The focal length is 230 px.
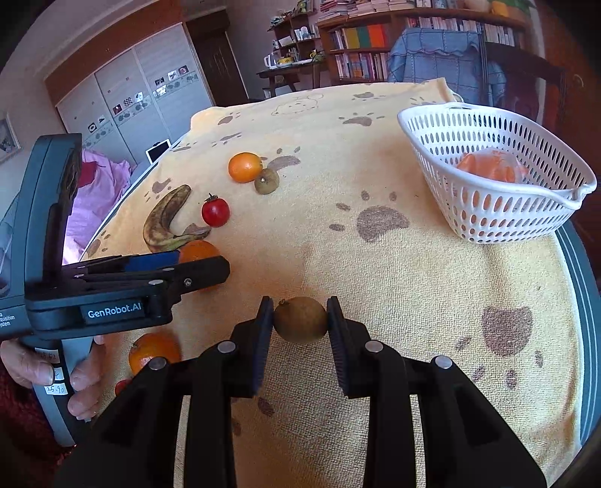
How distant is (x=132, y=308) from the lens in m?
0.083

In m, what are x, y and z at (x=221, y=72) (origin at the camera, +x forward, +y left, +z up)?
(3.953, 1.741, 3.939)

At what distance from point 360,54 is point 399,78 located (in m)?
0.647

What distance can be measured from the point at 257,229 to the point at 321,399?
156 millimetres

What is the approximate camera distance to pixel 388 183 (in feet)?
0.706

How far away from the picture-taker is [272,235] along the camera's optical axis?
0.206 meters

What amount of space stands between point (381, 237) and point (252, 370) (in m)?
0.143

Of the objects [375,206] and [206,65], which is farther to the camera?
[206,65]

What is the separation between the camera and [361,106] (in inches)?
13.93

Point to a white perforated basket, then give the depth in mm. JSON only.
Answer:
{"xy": [488, 222], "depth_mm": 104}

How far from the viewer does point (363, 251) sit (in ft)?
0.563

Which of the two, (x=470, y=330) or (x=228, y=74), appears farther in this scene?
(x=228, y=74)

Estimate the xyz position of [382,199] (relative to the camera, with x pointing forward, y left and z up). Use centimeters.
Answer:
(20.2, -7.9, 4.3)

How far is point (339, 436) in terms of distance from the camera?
0.091 m

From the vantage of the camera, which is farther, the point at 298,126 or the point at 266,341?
the point at 298,126

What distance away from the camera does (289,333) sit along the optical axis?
0.112 metres

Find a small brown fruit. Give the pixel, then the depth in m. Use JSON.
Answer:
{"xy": [300, 319], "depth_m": 0.109}

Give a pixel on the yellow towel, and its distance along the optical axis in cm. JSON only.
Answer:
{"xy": [394, 300], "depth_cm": 14.0}

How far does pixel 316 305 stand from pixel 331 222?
0.100 meters

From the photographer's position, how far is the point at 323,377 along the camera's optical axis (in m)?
0.117
